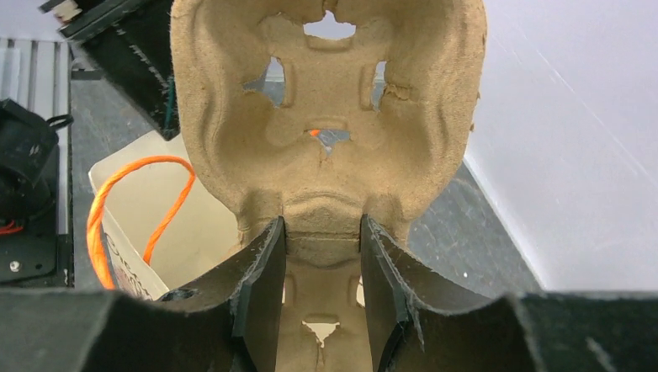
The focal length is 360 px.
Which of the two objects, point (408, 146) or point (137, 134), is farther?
point (137, 134)

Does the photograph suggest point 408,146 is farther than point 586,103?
No

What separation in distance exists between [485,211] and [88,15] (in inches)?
27.69

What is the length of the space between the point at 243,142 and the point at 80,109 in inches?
21.21

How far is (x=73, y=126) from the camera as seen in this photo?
0.530m

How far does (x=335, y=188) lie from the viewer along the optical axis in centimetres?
14.3

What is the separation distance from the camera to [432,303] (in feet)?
0.217

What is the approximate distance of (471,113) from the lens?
12.6 cm

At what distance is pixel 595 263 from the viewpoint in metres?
0.598

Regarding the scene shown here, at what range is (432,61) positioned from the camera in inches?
4.86

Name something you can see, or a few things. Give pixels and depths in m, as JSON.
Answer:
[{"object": "pulp cup carrier", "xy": [326, 183], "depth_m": 0.146}]

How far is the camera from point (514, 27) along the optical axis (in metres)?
0.678

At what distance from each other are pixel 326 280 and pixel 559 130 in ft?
2.072

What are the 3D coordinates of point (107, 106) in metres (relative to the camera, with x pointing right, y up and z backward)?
(-0.350, 0.126, -0.568)

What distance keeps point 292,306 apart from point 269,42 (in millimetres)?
112

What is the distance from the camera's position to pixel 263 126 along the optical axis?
15.6 cm

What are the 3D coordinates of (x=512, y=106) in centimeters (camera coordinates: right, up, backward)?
(35.6, 15.4, -70.0)

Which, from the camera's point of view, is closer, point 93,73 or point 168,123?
point 168,123
